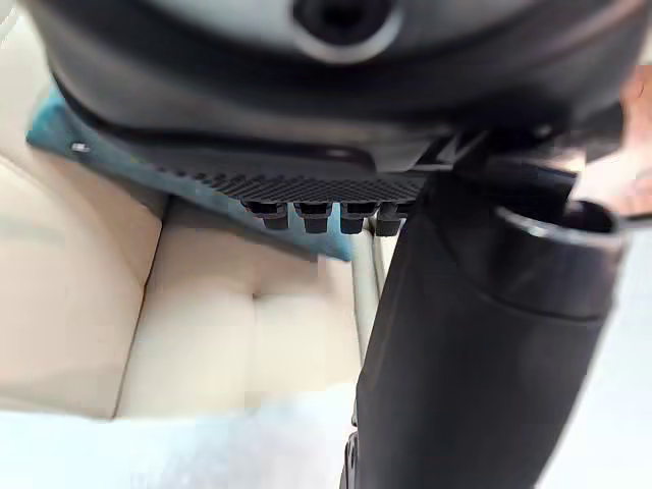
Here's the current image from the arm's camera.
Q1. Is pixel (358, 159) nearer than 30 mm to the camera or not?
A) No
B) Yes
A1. A)

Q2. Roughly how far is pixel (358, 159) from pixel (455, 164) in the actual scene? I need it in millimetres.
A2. 20 mm

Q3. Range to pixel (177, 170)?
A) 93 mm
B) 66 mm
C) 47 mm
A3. B)

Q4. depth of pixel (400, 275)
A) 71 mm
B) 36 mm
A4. A)

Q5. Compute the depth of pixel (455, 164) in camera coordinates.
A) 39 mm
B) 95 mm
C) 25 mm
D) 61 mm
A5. D)

